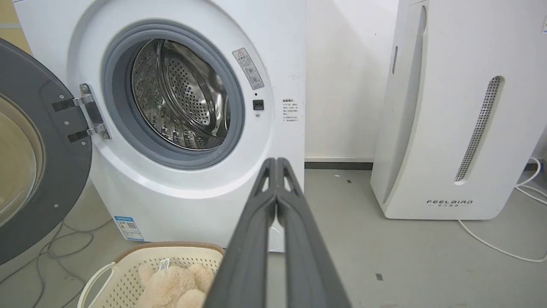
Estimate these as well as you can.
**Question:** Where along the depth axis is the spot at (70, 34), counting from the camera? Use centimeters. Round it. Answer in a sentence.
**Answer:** Judging by eye, the spot at (70, 34) is 41cm from the camera.

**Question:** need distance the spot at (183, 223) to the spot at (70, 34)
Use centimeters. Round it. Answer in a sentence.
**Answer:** From the spot at (183, 223) to the spot at (70, 34) it is 52cm.

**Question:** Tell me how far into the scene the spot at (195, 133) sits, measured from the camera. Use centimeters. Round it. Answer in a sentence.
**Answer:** From the lens, the spot at (195, 133) is about 88cm away.

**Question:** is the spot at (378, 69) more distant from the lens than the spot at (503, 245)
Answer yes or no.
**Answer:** yes

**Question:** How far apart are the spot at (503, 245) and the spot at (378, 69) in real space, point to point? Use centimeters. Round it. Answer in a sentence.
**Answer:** Going straight from the spot at (503, 245) to the spot at (378, 69) covers 71cm.

